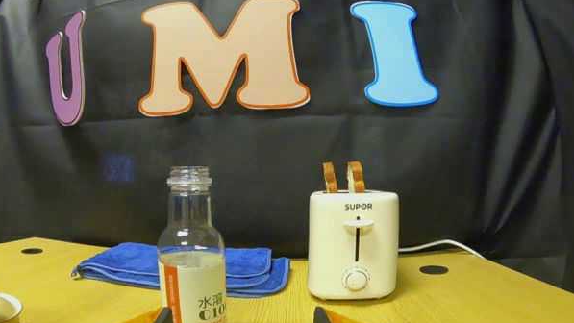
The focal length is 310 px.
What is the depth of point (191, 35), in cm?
63.3
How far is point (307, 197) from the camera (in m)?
0.62
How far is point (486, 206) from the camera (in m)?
0.56
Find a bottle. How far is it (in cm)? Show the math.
Position in the image: (191, 241)
Endpoints: (158, 263), (224, 259)
Size in pixels = √((224 - 158)² + (263 - 259)²) = 66 px
Real size ≈ 5.6 cm
Distance = focal length × real size / size in pixels = 310 × 5.6 / 66 = 26.3 cm
